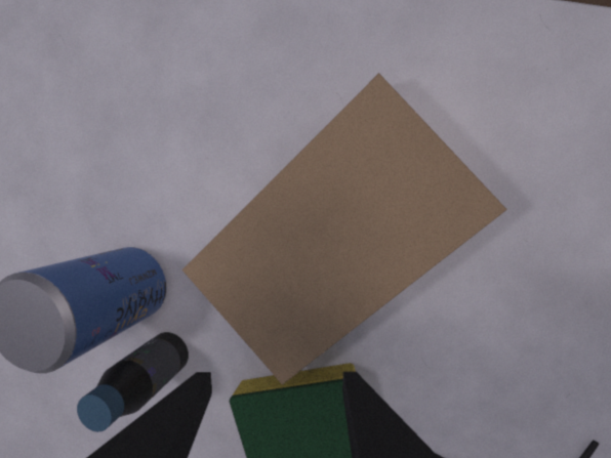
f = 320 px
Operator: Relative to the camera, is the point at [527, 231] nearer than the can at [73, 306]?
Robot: no
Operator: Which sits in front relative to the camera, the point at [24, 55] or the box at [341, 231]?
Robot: Should be the box at [341, 231].
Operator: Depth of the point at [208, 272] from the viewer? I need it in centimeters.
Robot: Its depth is about 26.4 centimeters.
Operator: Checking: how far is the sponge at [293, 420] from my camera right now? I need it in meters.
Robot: Estimated at 0.275 meters.
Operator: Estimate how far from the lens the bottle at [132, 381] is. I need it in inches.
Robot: The camera is 10.0 inches from the bottle at [132, 381].
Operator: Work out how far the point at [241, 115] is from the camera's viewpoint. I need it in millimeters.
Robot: About 284 millimeters from the camera.
